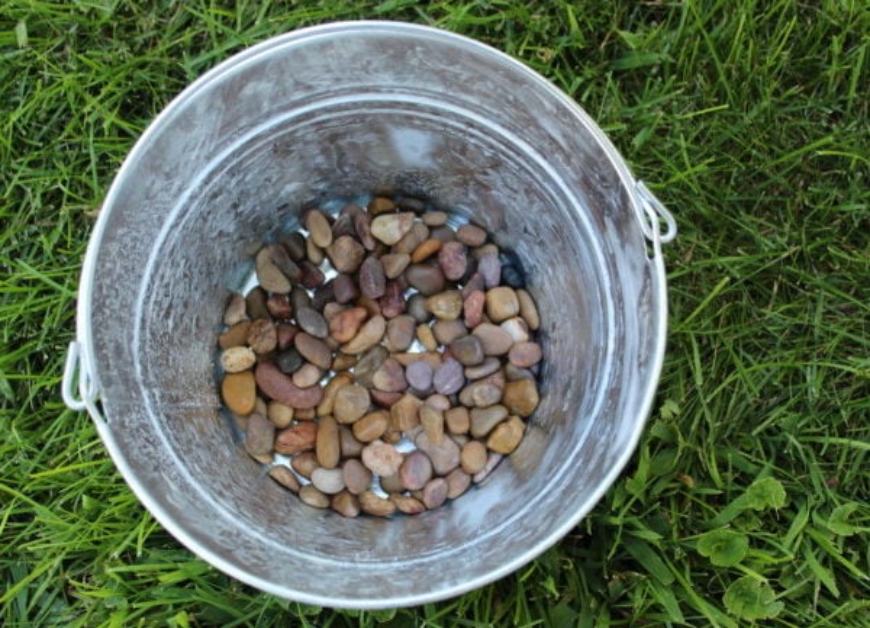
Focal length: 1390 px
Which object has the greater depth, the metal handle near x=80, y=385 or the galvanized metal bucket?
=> The galvanized metal bucket sits farther back.
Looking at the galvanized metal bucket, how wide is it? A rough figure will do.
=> About 300 mm, judging by the image.
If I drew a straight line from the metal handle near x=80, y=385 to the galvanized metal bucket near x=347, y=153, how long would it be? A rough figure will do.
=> About 216 mm.
